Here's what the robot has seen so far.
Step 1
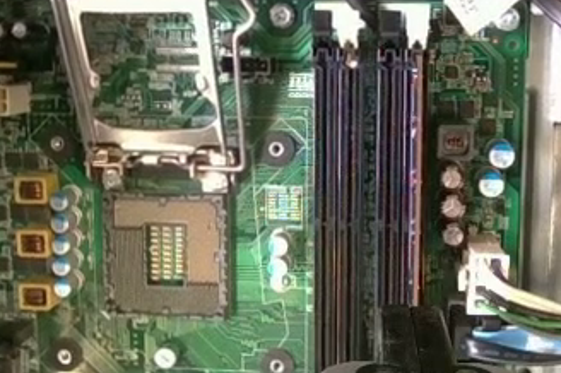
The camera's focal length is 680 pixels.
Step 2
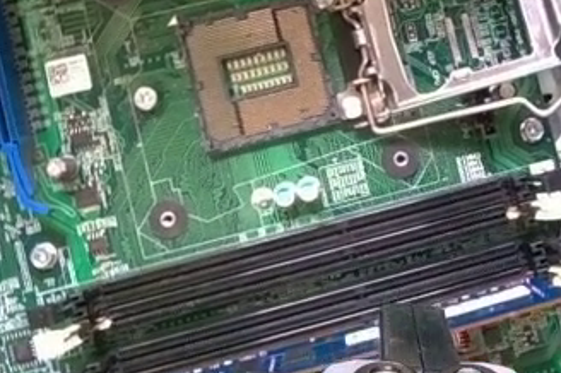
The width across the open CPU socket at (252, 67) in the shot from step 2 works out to 4.1 cm.
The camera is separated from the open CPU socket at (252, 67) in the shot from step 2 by 21.4 cm.
